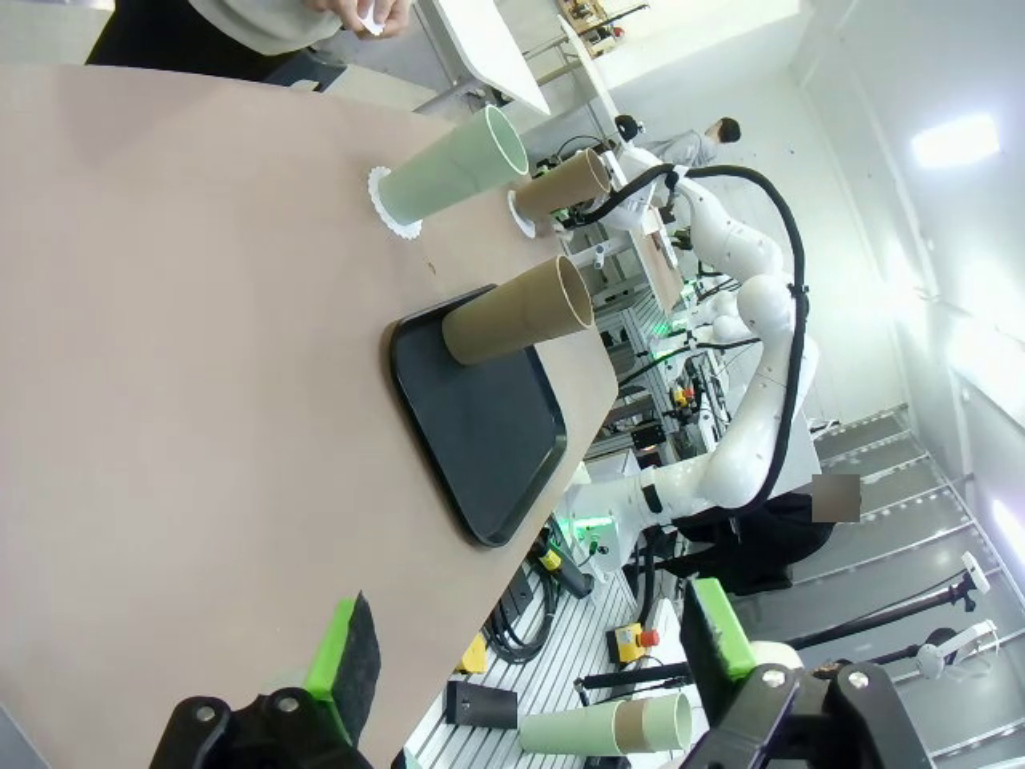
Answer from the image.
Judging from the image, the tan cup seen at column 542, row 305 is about 0.17 m long.
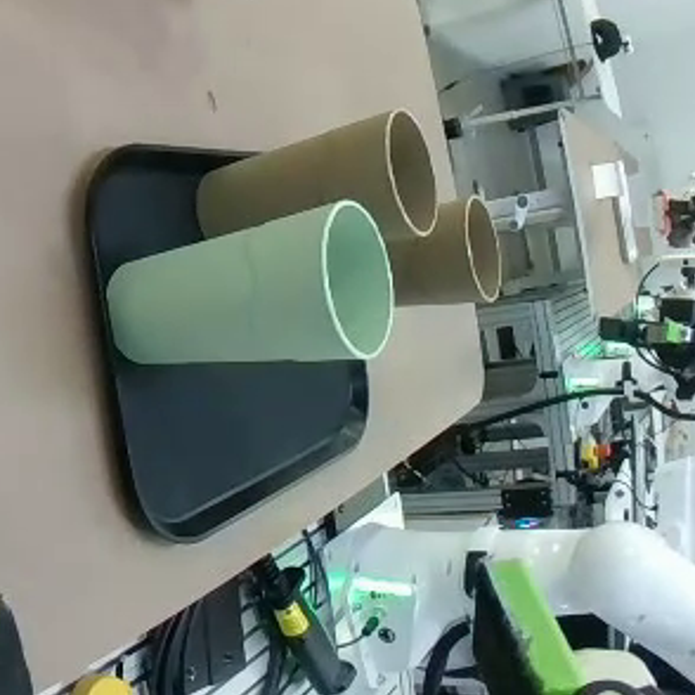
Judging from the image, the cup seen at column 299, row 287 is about 0.17 m long.
